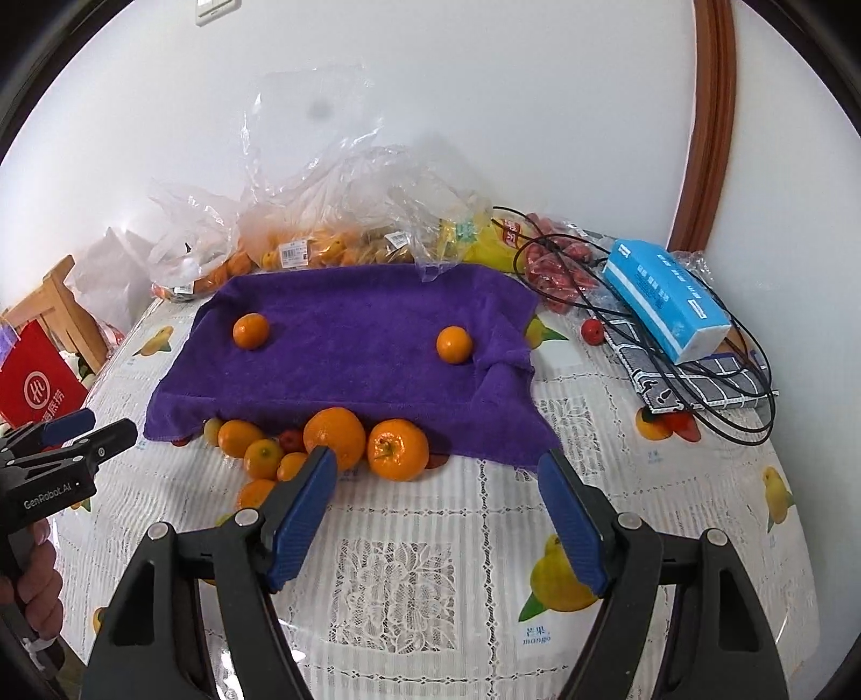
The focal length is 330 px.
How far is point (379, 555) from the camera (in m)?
0.190
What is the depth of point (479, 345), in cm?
29.7
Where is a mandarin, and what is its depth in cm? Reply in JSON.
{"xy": [251, 330], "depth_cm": 30.9}
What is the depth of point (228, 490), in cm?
21.6
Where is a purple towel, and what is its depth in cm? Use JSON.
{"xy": [350, 371], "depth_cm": 30.1}
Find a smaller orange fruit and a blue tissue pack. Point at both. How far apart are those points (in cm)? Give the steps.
Smaller orange fruit: at (453, 344), depth: about 28.9 cm
Blue tissue pack: at (668, 295), depth: about 27.6 cm
Difference across the image: about 22.9 cm
Depth difference = 28.9 - 27.6 = 1.3 cm
Straight-line distance = sqrt(difference across the image^2 + depth difference^2) = sqrt(22.9^2 + 1.3^2) = 22.9 cm
